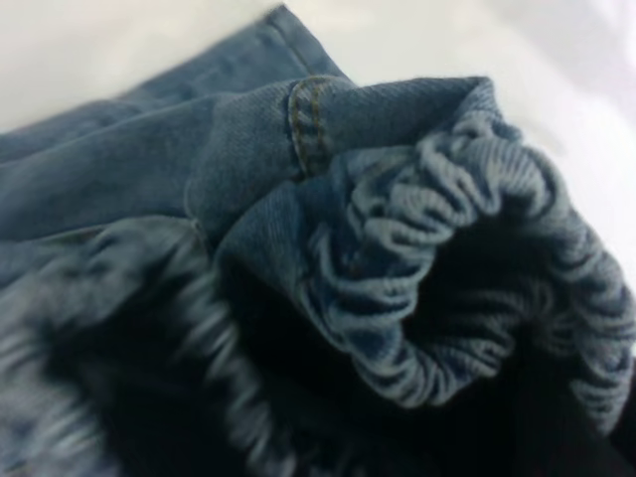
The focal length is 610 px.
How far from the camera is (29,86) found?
32.3 centimetres

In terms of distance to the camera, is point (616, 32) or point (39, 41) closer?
point (39, 41)

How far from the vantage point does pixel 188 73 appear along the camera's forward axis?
0.35m

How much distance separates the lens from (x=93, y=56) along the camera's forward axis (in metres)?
0.34

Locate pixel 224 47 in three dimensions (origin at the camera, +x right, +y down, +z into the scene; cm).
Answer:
(-5.9, -11.6, 36.0)

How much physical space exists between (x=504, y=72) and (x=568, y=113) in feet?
0.18

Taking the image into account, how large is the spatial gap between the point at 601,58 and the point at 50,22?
0.36 meters

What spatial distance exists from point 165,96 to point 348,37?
0.399ft

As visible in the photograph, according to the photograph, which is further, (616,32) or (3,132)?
(616,32)

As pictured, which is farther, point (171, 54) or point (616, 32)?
point (616, 32)

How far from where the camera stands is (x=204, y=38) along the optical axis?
0.36 m

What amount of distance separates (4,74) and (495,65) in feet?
0.98

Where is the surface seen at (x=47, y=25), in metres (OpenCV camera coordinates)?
(-0.150, -0.119, 0.332)

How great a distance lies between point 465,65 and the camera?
40.4cm

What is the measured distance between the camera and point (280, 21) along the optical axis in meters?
0.37

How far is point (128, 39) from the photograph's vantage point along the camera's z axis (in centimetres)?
34.3

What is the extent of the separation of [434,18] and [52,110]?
24.3cm

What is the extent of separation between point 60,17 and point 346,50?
0.537 feet

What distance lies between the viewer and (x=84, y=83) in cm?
33.2

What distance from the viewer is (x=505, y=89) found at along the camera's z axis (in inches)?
16.17

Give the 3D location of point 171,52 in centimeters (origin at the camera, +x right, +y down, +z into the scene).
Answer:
(-8.7, -11.0, 34.9)
